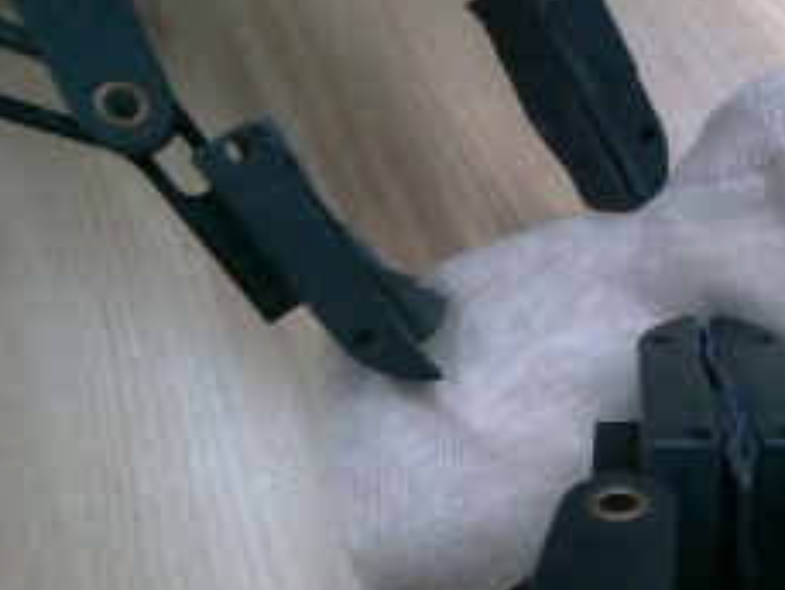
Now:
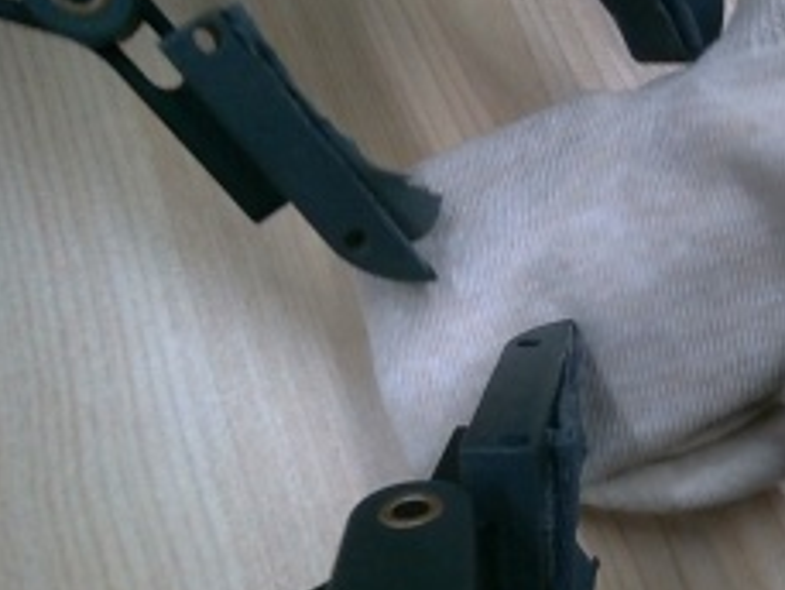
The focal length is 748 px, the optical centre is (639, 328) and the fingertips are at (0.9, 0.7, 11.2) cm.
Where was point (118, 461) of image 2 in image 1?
[177, 548]
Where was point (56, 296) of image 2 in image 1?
[119, 391]
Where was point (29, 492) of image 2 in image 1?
[94, 582]
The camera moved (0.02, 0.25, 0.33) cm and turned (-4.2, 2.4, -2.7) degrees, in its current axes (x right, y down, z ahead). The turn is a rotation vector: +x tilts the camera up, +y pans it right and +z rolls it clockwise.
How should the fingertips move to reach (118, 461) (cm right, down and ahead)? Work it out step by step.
In image 1: (177, 548)
Lens distortion: small
Without the rotation = (177, 548) rotated by (4.2, -2.4, 2.7) degrees = (133, 472)
Disparity in x = 133 - 118 = 15 px
Pixels from centre = 133 - 639 = -506 px
Depth = (focal length * move right - pixels from centre * move ahead) / disparity = (748 * 0.02 - (-506) * 0.33) / 15 = (14.96 - (-166.98)) / 15 = 181.94 / 15 = 12.1 cm
Right of the camera = (x - centre x) * depth / focal length = (118 - 639) * 12.1 / 748 = -8.4 cm
Down from the camera = (y - centre y) * depth / focal length = (461 - 328) * 12.1 / 748 = 2.2 cm
Offset = (right, down, depth) - fingertips = (-8.4, 2.2, 12.1) - (0.9, 0.7, 11.2) = (-9.3, 1.5, 0.9) cm
Is that point where the fingertips would close? no
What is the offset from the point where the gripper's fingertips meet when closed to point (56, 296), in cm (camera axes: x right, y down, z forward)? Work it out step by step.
In image 1: (119, 391)
Lens distortion: small
Without the rotation = (119, 391) rotated by (4.2, -2.4, 2.7) degrees = (71, 311)
Disparity in x = 71 - 56 = 15 px
Pixels from centre = 71 - 639 = -568 px
Depth = (focal length * move right - pixels from centre * move ahead) / disparity = (748 * 0.02 - (-568) * 0.33) / 15 = (14.96 - (-187.44)) / 15 = 202.4 / 15 = 13.5 cm
Right of the camera: about -10.7 cm
Down from the camera: about -0.6 cm
Offset = (right, down, depth) - fingertips = (-10.7, -0.6, 13.5) - (0.9, 0.7, 11.2) = (-11.6, -1.3, 2.3) cm
Is that point where the fingertips would close? no
